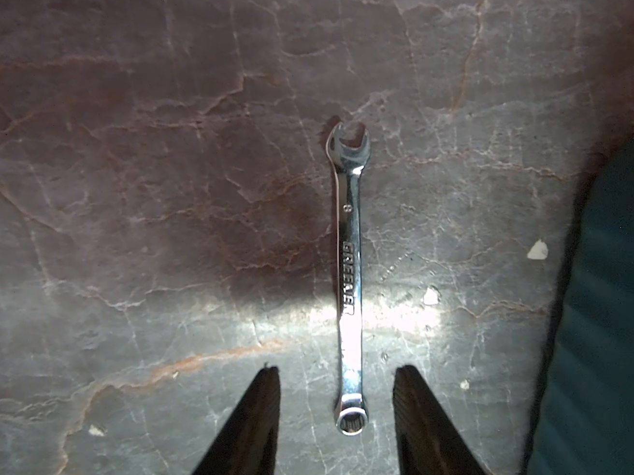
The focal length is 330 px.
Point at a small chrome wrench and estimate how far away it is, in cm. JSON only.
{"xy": [348, 159], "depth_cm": 12.0}
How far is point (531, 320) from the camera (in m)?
0.142
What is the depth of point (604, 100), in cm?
12.8
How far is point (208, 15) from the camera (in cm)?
11.0
